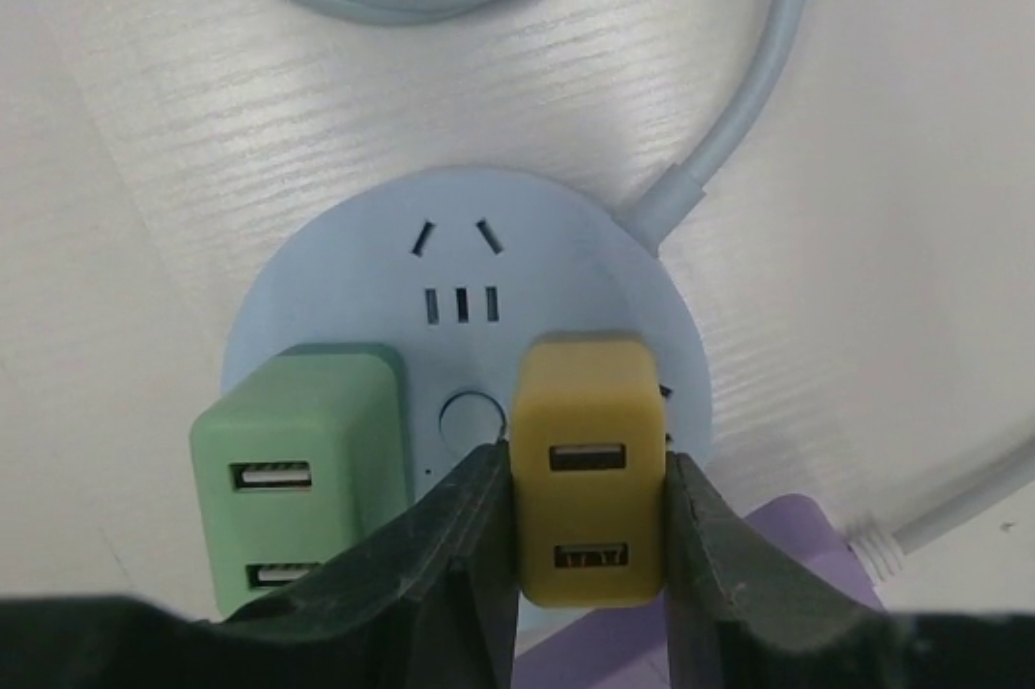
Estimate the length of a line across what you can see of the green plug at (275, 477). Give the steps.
True span ≈ 4.1 cm
Edges: (199, 489), (407, 458)
Apparent span = √((407 − 199)² + (489 − 458)²) = 210 px
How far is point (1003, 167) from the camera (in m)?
0.175
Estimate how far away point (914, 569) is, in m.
0.205
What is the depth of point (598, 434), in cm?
13.0
